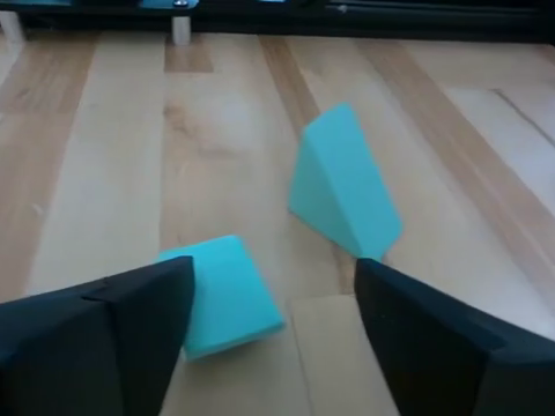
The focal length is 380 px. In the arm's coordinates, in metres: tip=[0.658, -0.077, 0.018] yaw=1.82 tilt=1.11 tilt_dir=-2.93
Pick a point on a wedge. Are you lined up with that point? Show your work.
Wedge: pixel (342, 184)
Going straight down, the gripper lands at: (268, 291)
Offset right in the picture ≈ 0.029 m
Offset up in the picture ≈ 0.042 m
Picture right, in the arm's axes = (cos(yaw), sin(yaw)) = (cos(1.82), sin(1.82)) = (-0.247, 0.969)
Picture up, in the arm's axes = (-sin(yaw), cos(yaw)) = (-0.969, -0.247)
Move = offset right * picture right + offset up * picture up = 0.029 * (-0.247, 0.969) + 0.042 * (-0.969, -0.247) = (-0.048, 0.018) m
Target = tip + move = (0.658, -0.077) + (-0.048, 0.018) = (0.610, -0.059) m
Distance to move = sqrt((-0.048)^2 + 0.018^2) = 0.051 m
Lined up (within 0.02 m)? 0.051 >= 0.02, so no
